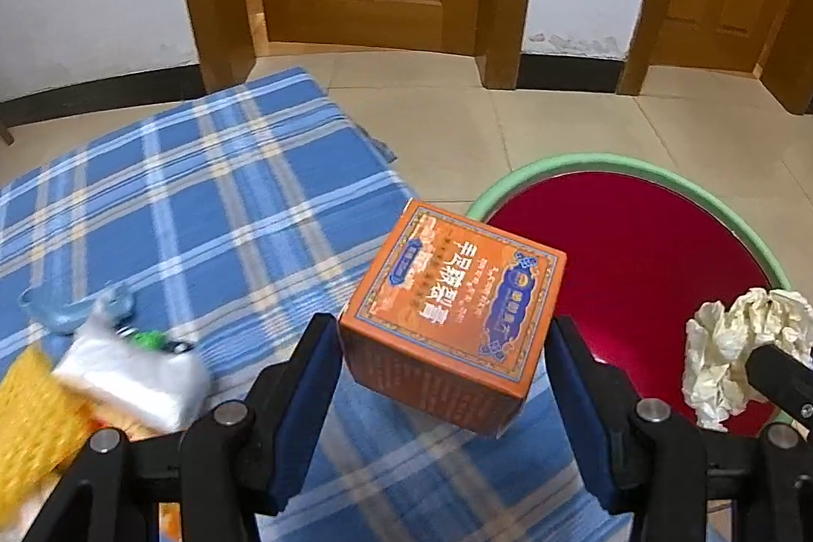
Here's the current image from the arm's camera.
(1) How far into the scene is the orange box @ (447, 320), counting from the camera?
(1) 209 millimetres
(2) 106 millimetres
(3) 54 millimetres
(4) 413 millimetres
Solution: 2
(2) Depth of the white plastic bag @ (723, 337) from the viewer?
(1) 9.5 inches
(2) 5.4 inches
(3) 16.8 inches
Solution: 2
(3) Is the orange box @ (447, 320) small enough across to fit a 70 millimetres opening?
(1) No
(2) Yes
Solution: 2
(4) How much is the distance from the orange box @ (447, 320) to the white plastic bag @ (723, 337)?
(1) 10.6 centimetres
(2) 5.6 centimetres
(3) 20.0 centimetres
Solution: 1
